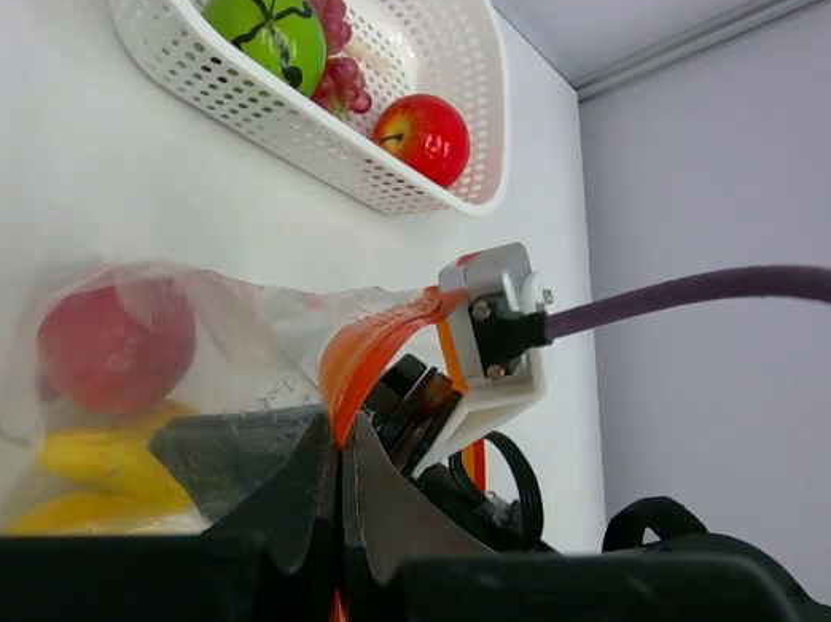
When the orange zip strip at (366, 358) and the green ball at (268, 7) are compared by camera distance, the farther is the green ball.
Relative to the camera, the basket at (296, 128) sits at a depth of 40.5 cm.
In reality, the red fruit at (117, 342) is 8.1 cm wide.
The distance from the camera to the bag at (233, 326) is 37.8 cm.
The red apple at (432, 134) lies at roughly 49.0 cm from the camera.
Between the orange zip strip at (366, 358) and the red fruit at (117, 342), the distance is 22.9 cm.
